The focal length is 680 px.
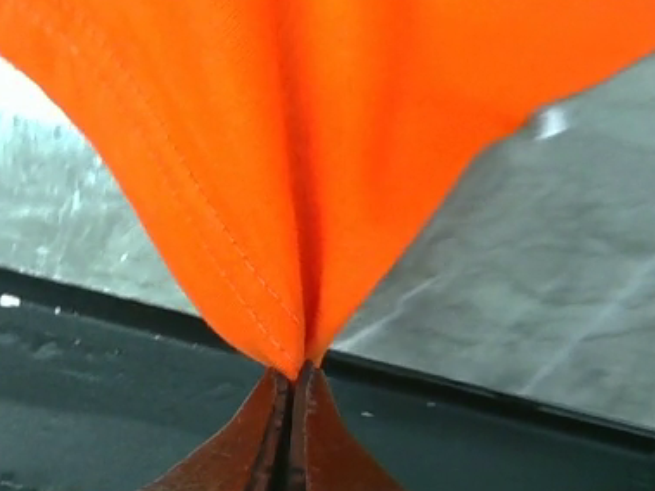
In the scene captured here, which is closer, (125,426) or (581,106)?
(581,106)

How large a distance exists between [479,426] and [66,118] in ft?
0.456

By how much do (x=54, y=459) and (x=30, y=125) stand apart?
0.099 meters

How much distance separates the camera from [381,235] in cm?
17.3

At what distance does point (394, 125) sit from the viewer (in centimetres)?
16.6

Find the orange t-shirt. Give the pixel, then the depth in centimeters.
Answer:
(324, 64), 16.2 centimeters

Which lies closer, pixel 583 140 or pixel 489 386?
pixel 583 140

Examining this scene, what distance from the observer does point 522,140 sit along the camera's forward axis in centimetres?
16.9

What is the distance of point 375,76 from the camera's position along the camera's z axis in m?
0.163

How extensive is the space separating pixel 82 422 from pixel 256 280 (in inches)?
2.94

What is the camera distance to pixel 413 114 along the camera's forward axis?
0.166m

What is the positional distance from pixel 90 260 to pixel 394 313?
0.084 meters

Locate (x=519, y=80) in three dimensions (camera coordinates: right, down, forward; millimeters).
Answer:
(45, -38, 163)

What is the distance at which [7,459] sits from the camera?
201mm

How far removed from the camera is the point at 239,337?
174 millimetres

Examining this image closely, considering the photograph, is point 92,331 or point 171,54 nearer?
point 171,54

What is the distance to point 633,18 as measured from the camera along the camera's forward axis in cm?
15.7

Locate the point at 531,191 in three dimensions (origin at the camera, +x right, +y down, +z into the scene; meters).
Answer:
(0.051, -0.013, 0.173)
